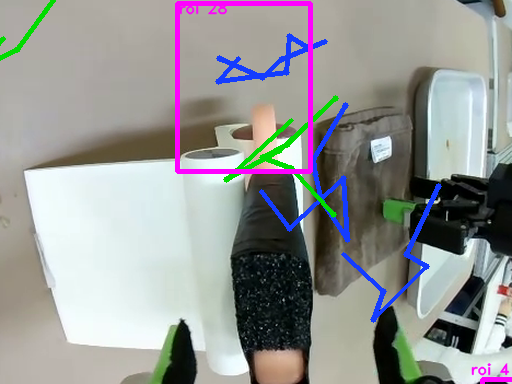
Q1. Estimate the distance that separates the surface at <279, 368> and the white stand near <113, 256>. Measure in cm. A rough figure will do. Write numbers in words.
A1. eleven centimetres

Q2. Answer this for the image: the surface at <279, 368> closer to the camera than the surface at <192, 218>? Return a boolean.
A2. true

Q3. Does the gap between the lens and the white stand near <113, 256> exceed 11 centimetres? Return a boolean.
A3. true

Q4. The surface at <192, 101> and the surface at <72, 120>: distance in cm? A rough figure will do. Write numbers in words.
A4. eight centimetres

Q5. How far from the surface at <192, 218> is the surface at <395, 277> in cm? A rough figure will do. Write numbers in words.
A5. forty-two centimetres

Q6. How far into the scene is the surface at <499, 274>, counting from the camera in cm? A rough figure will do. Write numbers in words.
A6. one hundred eighty centimetres

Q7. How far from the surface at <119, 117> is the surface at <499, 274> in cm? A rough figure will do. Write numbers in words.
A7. two hundred fifteen centimetres

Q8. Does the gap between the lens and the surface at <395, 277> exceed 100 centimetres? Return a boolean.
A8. false

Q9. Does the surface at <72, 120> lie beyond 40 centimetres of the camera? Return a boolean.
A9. false

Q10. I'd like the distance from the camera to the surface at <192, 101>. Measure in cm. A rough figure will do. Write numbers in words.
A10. twenty-four centimetres

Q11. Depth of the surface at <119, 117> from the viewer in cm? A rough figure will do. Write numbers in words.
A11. twenty-one centimetres

